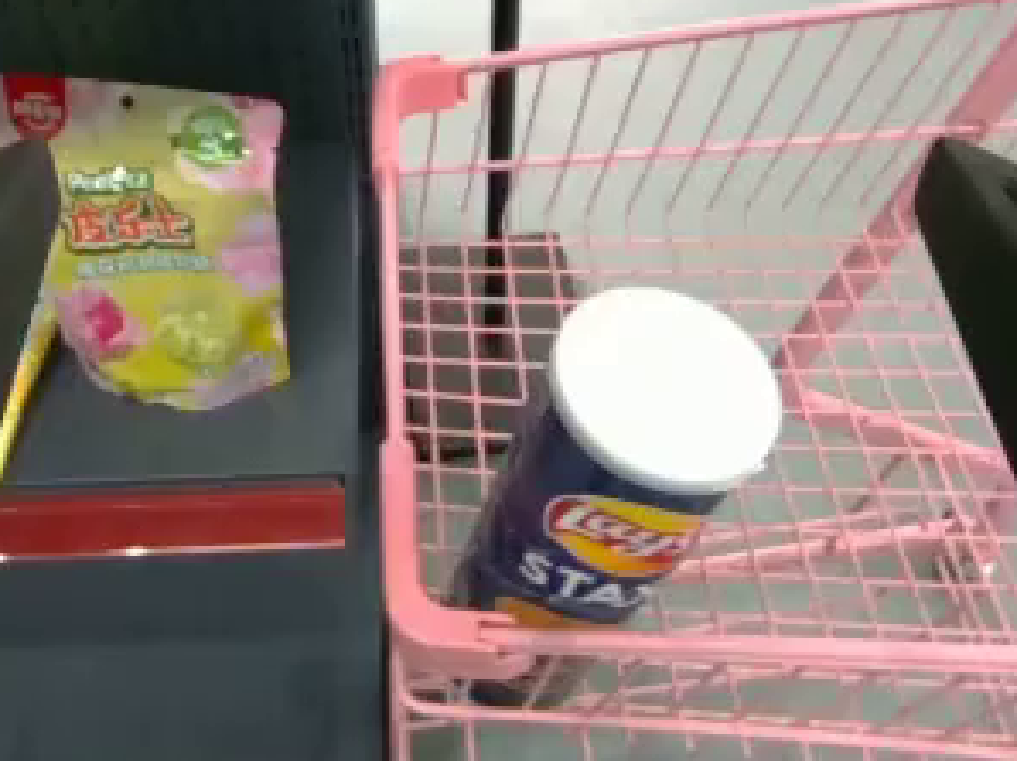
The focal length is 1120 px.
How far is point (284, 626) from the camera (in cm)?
100.3
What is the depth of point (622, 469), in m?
0.315
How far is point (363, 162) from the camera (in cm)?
82.3
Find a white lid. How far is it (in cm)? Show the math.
Pixel: (660, 370)
Opposite edges: (557, 341), (772, 438)
Apparent size = sqrt((772 - 557)^2 + (438 - 341)^2) = 236 px
Real size ≈ 6.7 cm
Depth = focal length * real size / apparent size = 1120 * 6.7 / 236 = 31.8 cm
